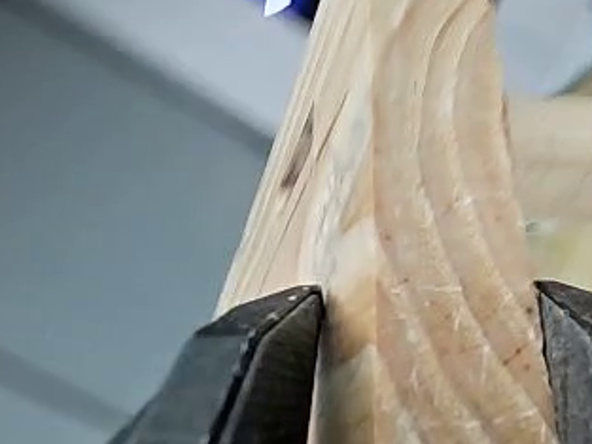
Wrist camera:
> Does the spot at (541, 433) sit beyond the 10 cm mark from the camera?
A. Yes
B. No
B
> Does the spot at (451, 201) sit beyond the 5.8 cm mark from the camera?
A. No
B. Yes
B
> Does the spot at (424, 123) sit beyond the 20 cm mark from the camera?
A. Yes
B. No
B
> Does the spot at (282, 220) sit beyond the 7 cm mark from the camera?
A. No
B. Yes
B
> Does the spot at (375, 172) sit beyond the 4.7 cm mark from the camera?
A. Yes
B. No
A
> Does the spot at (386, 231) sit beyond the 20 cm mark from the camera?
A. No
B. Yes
A
